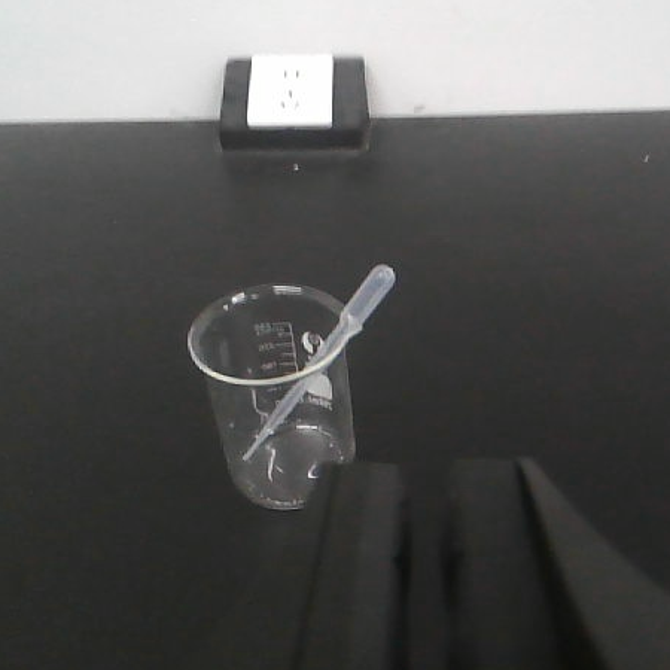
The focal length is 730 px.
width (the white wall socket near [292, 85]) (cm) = 8.5
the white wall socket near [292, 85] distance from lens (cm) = 75.2
